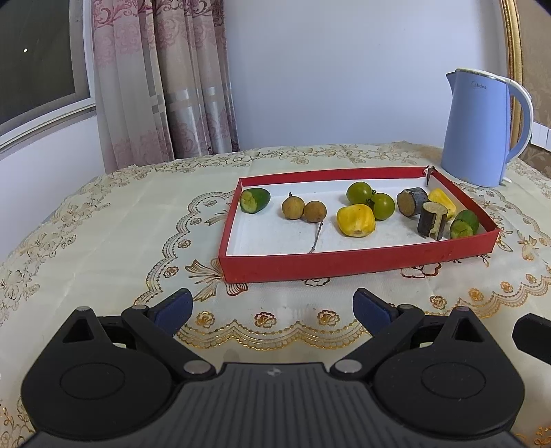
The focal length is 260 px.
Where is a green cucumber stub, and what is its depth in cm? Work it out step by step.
Pixel: (253, 200)
Edge pixels: (252, 188), (258, 211)
Size in pixels = √((258 − 252)² + (211 − 188)²) = 24 px
Actual size ≈ 3.2 cm
Distance = focal length × actual size / size in pixels = 260 × 3.2 / 24 = 34.7 cm
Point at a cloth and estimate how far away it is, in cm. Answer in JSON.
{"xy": [138, 235], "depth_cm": 33.4}
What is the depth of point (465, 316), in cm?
7.0
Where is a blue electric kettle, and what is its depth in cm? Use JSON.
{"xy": [477, 154], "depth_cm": 37.3}
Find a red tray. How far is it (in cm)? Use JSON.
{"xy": [262, 246], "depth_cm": 28.9}
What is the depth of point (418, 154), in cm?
52.2
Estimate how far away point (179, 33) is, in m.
0.67
